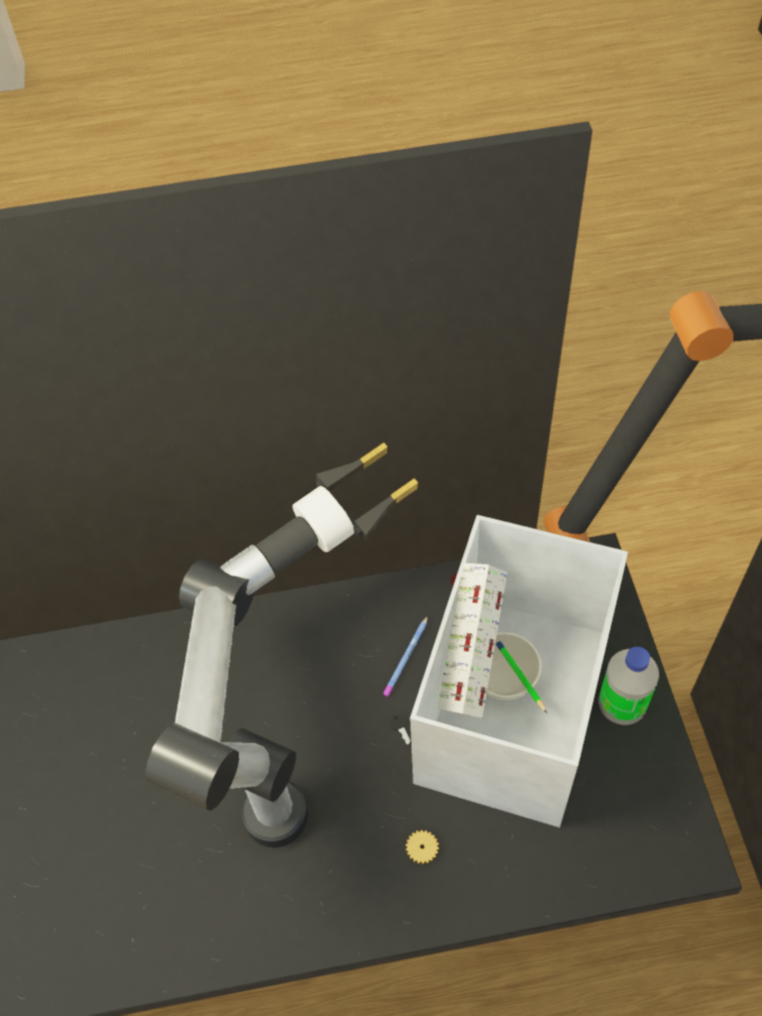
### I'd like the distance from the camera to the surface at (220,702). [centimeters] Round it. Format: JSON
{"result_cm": 118}

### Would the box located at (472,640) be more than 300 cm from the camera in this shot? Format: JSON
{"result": false}

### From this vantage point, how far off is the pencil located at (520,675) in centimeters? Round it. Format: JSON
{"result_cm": 151}

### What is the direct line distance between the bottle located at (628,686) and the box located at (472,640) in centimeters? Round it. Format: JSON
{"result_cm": 23}

